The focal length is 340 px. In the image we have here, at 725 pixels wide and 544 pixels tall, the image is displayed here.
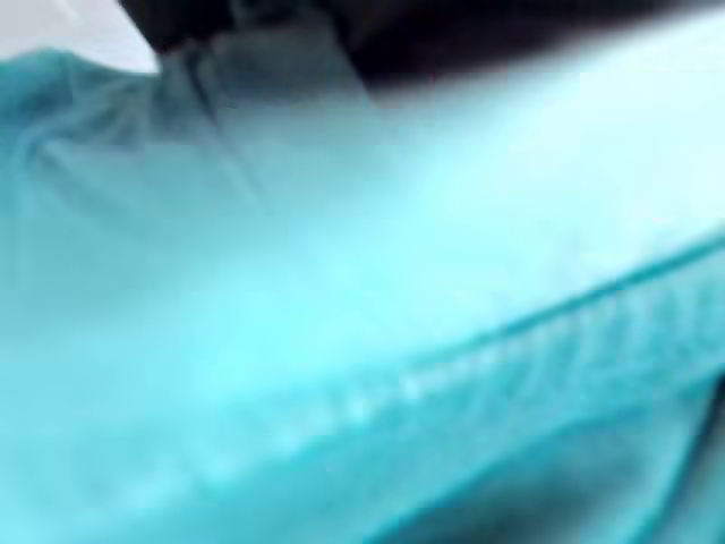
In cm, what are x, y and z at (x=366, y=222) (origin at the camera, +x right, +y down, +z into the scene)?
(-0.2, -2.3, 13.1)

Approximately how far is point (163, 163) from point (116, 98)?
0.032 m

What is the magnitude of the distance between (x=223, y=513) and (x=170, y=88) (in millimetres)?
165

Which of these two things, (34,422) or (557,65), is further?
(557,65)

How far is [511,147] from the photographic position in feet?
0.454

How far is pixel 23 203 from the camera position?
0.120 metres

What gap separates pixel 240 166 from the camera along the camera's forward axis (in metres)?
0.128

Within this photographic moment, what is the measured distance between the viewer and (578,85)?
145 mm

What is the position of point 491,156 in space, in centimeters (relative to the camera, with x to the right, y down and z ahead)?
(4.8, -5.1, 13.7)

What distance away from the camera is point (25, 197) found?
0.395 feet

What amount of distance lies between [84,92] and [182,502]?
0.543 feet

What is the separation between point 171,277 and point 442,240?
0.121 m

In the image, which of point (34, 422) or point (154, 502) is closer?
point (34, 422)

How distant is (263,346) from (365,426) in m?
0.056

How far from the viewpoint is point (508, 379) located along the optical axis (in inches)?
5.74

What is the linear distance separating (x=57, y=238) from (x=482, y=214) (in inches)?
6.34

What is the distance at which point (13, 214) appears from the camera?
118 millimetres

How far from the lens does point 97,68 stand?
0.423 ft

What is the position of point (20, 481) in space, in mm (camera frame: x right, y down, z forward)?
(-106, 60, 101)

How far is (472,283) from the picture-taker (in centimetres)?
14.6
